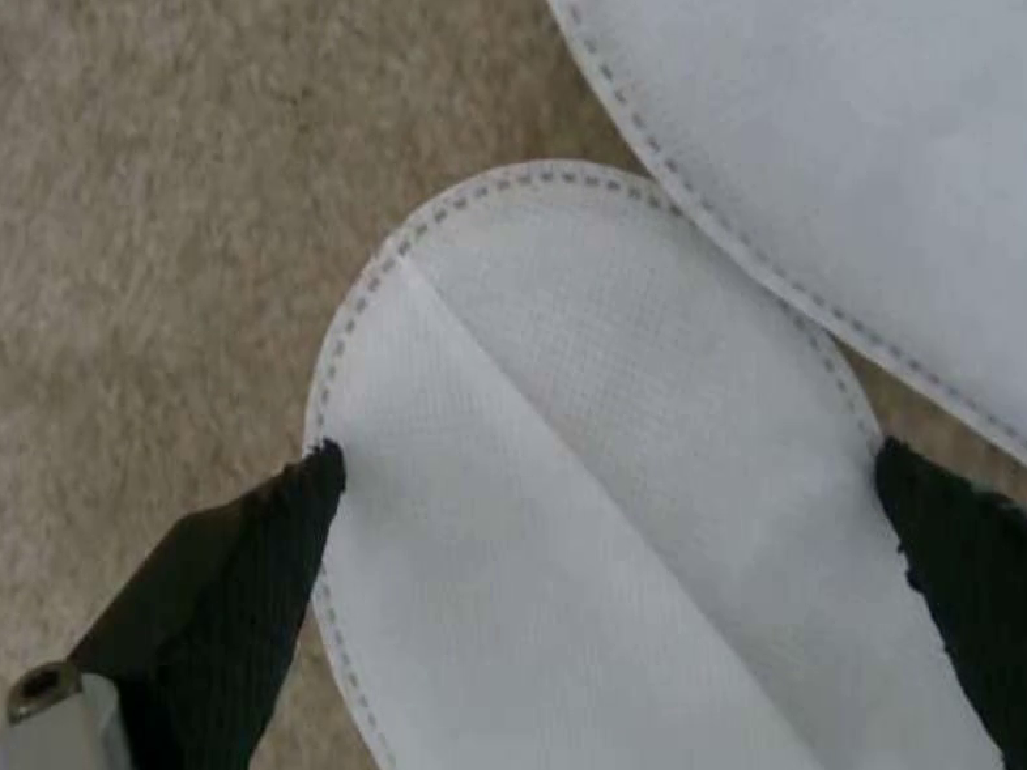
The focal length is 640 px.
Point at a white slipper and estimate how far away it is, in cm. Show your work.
Pixel: (633, 645)
Opposite edges: (360, 723), (874, 497)
Size in the image = √((874 - 360)² + (723 - 497)²) = 561 px
Physical size ≈ 11.2 cm
Depth = focal length · physical size / size in the image = 640 · 11.2 / 561 = 12.8 cm
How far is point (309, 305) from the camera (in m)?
0.126
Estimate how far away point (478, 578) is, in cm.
13.1
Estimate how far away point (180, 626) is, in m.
0.078
